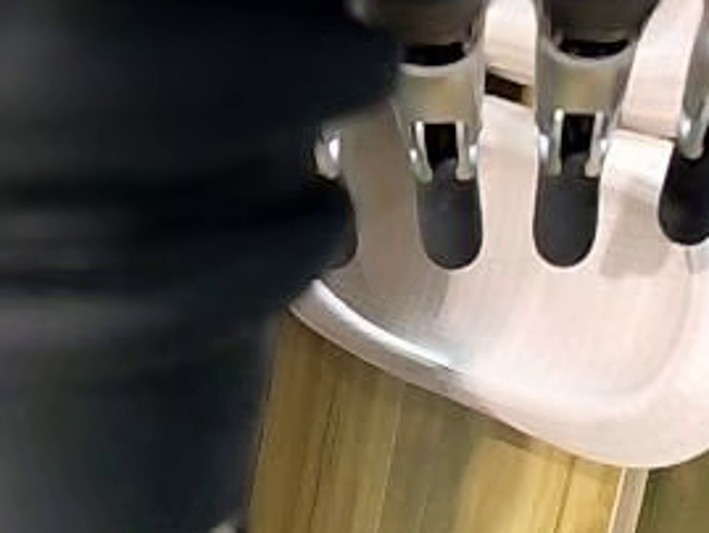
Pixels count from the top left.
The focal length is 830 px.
* **far object the spot at pixel (227, 476) vs the spot at pixel (581, 391):** The spot at pixel (581, 391).
* **the spot at pixel (636, 434) depth:** 0.213 m.
* **the spot at pixel (560, 222) camera distance:** 0.169 m.
* **the spot at pixel (330, 172) depth from viewpoint:** 0.071 m.
* **depth reading for the spot at pixel (639, 423):** 0.212 m.
* **camera-to-spot at pixel (491, 394) distance:** 0.253 m.
